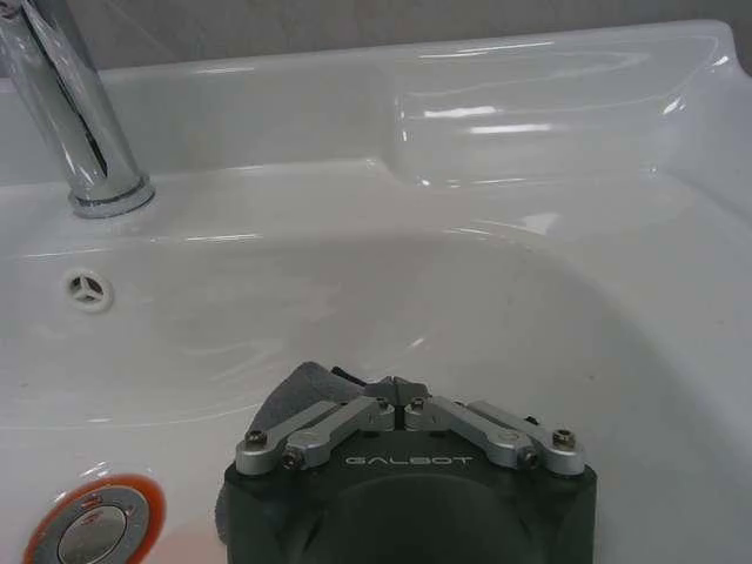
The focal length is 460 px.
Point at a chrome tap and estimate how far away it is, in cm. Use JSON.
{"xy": [71, 118], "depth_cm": 25.4}
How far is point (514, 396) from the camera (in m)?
0.215
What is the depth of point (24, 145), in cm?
31.1
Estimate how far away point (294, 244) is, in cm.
25.4
